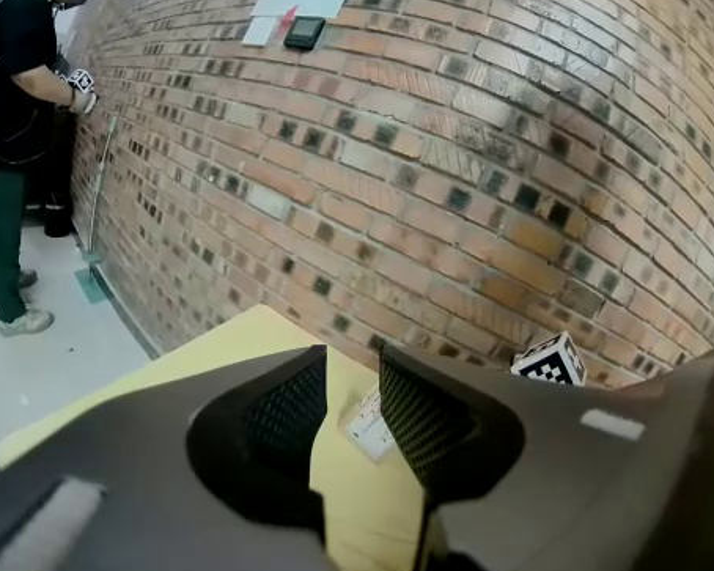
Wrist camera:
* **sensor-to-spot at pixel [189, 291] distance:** 28.5 inches
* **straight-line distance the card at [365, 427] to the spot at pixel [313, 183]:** 19.4 inches
